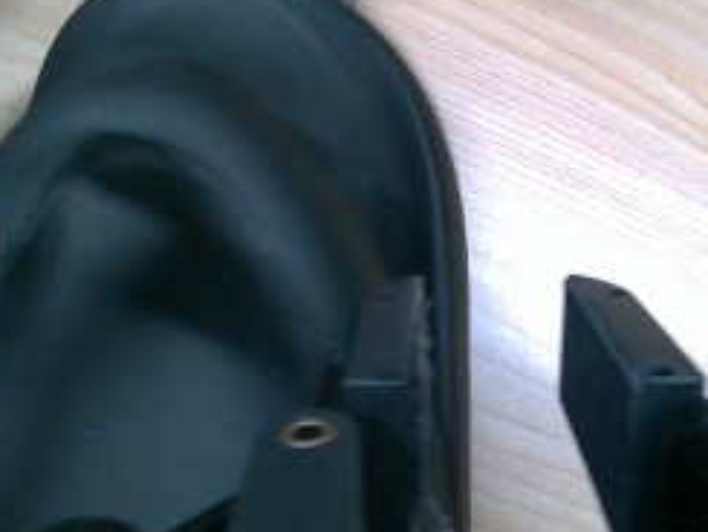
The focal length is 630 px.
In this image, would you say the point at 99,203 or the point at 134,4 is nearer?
the point at 99,203

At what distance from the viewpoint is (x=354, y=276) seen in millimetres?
169

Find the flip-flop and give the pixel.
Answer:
(163, 296)

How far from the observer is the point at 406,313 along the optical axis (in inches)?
3.52

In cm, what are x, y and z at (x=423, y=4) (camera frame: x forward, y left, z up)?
(21.4, -2.4, 8.9)

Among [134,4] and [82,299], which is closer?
[82,299]

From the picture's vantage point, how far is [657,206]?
0.19 meters

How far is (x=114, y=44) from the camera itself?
0.20 metres

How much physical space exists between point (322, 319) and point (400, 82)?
3.19 inches

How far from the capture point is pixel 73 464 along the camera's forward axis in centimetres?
14.8

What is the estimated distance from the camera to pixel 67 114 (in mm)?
179

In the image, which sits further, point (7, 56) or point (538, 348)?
point (7, 56)

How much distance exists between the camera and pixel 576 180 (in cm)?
18.9

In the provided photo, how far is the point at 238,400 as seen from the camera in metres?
0.16

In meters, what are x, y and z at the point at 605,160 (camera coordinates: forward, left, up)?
(0.192, -0.080, 0.034)

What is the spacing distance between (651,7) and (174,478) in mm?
215

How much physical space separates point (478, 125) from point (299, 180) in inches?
2.40
